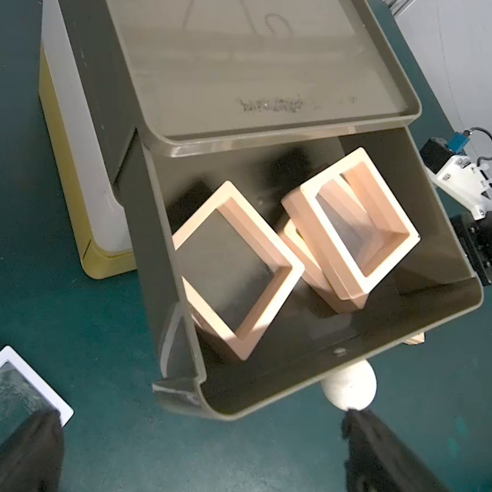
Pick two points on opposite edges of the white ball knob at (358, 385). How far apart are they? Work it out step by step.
Physical span ≈ 2.7 cm
Opposite edges: (328, 399), (376, 378)
Span in the image = √((376 − 328)² + (399 − 378)²) = 52 px
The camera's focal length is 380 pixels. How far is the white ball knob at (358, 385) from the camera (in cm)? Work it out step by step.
Depth = focal length × physical span ÷ span in the image = 380 × 2.7 ÷ 52 = 19.7 cm
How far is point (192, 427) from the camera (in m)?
0.324
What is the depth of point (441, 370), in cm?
46.1
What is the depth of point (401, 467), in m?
0.072
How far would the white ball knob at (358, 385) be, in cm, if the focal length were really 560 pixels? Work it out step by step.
Depth = focal length × physical span ÷ span in the image = 560 × 2.7 ÷ 52 = 29.1 cm
